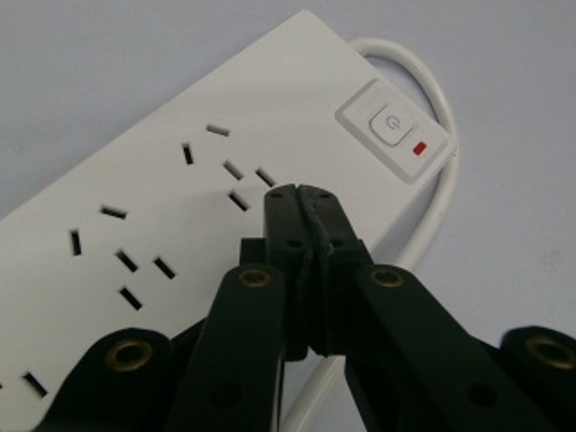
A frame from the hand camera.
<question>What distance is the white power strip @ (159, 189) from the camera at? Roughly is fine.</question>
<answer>122 millimetres</answer>
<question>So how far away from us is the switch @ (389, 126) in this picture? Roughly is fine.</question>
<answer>147 millimetres</answer>
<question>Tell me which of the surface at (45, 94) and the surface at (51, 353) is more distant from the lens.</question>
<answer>the surface at (45, 94)</answer>
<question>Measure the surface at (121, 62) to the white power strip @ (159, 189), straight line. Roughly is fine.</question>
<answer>75 millimetres</answer>
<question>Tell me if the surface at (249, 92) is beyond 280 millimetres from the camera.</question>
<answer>no</answer>
